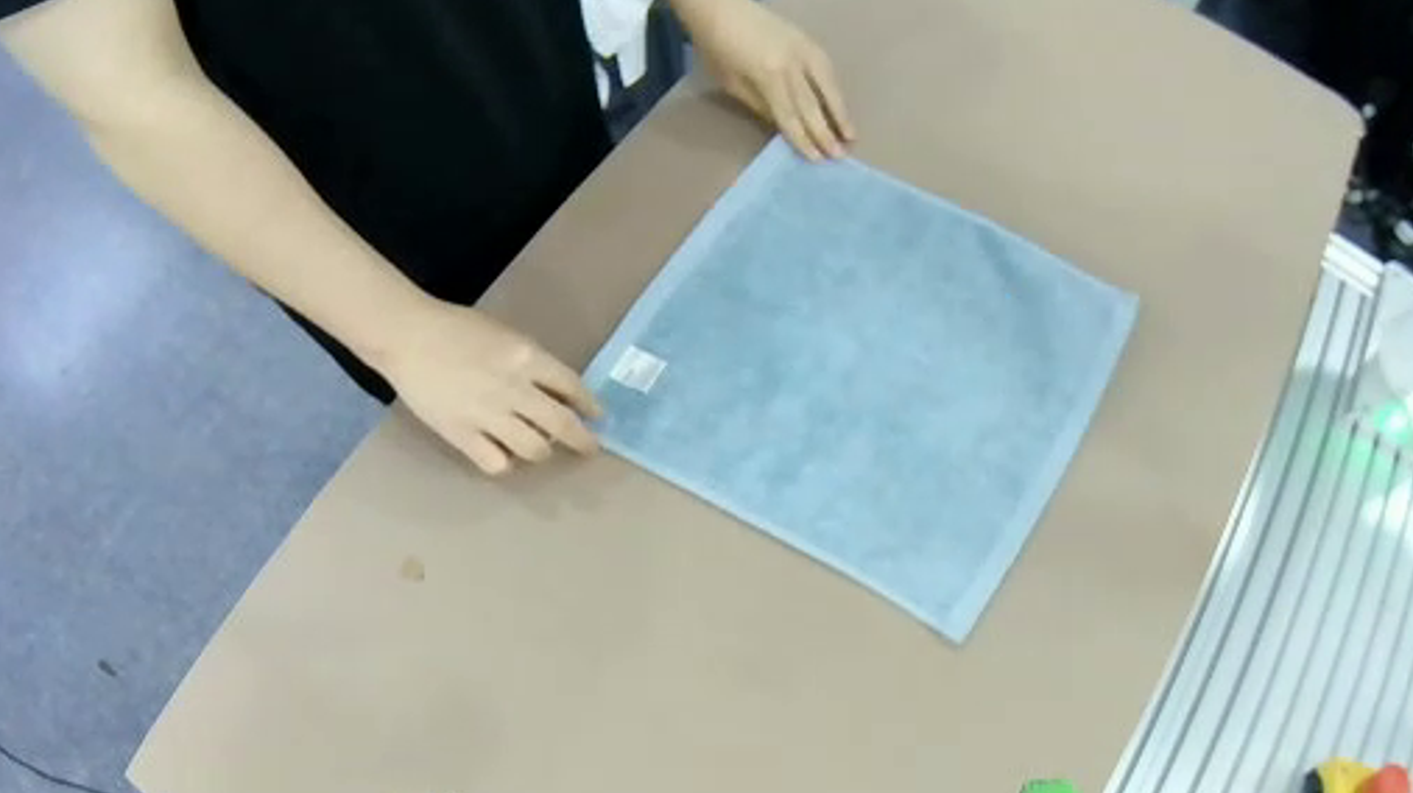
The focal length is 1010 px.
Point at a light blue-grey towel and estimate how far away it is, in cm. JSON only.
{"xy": [858, 367], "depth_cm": 76.9}
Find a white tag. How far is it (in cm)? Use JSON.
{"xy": [635, 369], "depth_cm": 76.6}
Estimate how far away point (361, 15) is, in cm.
57.5
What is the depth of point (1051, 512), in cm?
73.0
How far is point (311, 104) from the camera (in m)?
0.612
